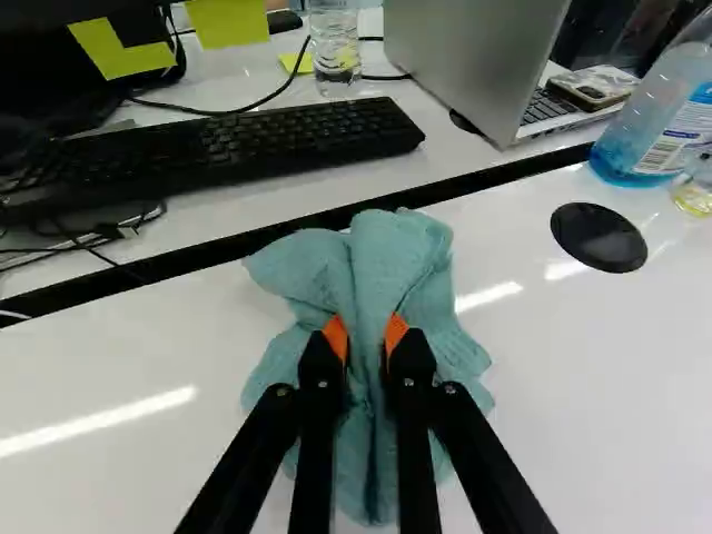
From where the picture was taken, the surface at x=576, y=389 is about 188 mm away.
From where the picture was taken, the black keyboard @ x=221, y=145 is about 279 mm away.
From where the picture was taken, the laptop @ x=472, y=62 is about 304 mm away.
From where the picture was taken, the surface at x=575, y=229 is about 265 mm away.
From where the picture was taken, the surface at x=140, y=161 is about 266 mm away.
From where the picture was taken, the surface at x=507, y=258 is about 249 mm away.
